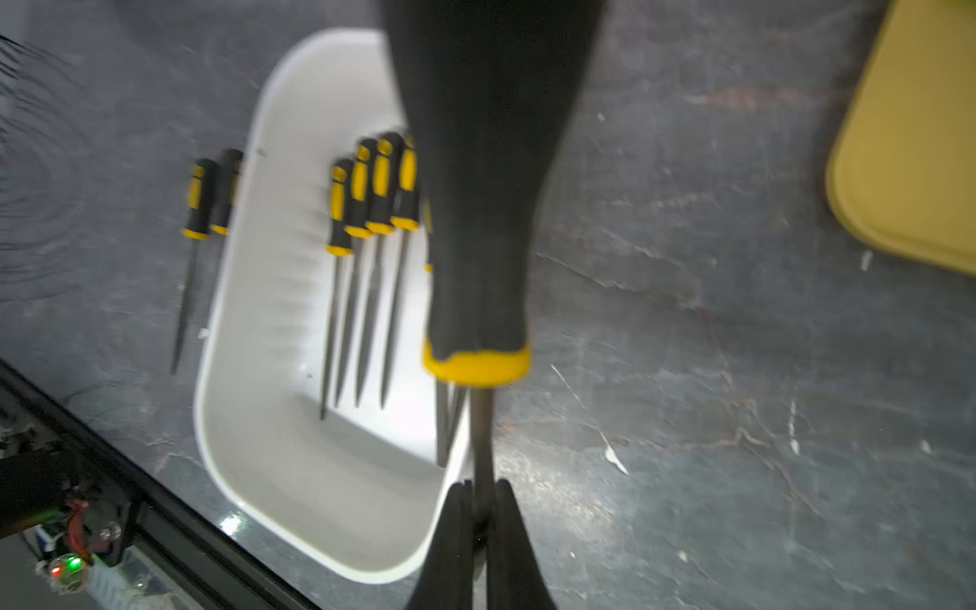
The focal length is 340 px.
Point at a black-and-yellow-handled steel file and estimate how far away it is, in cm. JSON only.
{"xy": [205, 168], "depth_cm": 27.7}
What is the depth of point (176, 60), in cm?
30.5
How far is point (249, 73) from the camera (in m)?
0.279
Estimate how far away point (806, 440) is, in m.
0.168
